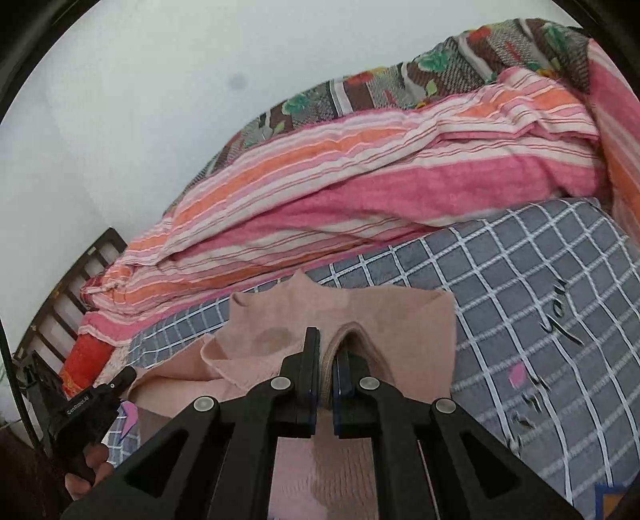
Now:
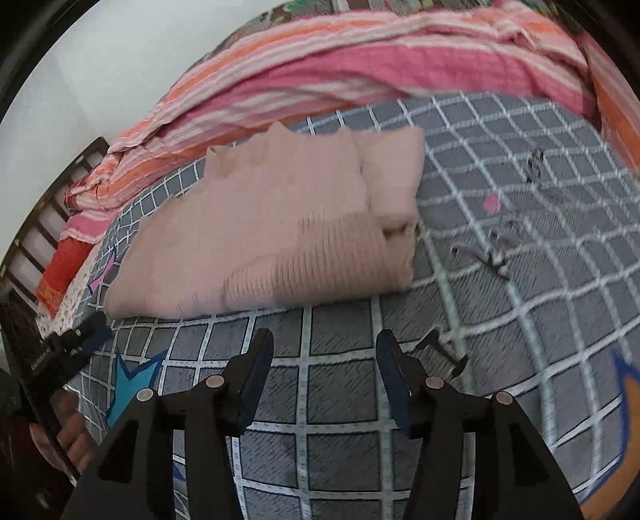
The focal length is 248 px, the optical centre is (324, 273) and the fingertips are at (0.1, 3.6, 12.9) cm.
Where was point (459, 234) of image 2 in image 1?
[486, 420]
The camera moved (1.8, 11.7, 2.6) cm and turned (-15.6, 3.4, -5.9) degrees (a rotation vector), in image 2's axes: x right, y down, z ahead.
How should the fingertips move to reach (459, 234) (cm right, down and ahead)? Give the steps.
In image 1: (486, 420)
Lens distortion: too large to triangulate
Depth ≈ 15.2 cm
Right of the camera ≈ 9.3 cm
Down from the camera ≈ -2.7 cm
Offset = (right, down, depth) − fingertips = (9.3, -2.7, 15.2) − (0.1, 3.6, 12.9) = (9.2, -6.3, 2.3) cm
Between the fingers? no
